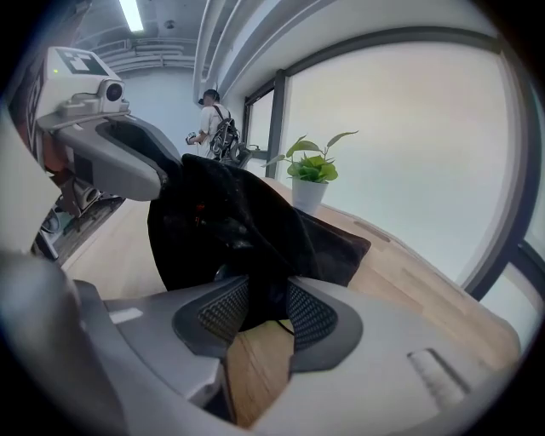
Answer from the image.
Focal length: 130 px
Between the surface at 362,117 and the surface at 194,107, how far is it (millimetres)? 2717
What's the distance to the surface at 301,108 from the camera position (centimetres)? 89.2
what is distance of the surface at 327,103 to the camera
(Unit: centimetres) 68.8
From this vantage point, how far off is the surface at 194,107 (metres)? 1.778
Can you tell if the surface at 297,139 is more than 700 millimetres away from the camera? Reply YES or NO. YES
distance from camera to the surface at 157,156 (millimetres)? 83
